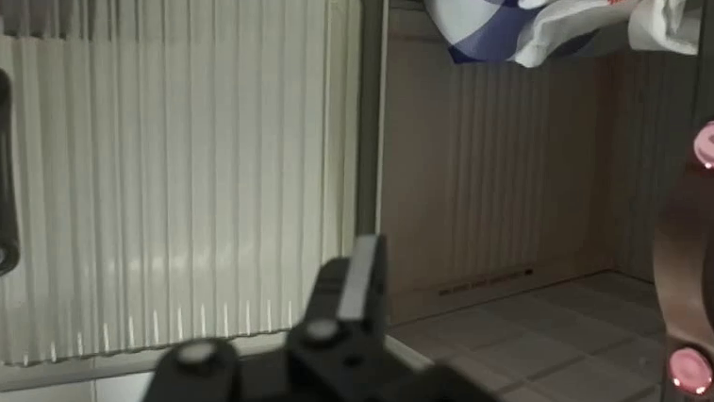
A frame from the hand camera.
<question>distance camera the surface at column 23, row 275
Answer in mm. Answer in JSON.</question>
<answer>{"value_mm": 349}</answer>
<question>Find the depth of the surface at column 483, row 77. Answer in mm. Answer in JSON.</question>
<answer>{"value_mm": 473}</answer>
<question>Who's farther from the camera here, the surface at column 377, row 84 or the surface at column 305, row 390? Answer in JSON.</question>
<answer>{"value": "surface at column 377, row 84"}</answer>
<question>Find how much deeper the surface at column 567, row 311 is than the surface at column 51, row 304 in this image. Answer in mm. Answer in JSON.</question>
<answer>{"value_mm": 142}</answer>
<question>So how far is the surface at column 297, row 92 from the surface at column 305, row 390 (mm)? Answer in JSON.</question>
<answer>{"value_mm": 280}</answer>
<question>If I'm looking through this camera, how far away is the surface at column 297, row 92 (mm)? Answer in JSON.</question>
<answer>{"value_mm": 377}</answer>
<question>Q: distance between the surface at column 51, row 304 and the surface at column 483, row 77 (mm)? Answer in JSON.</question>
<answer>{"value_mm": 294}</answer>
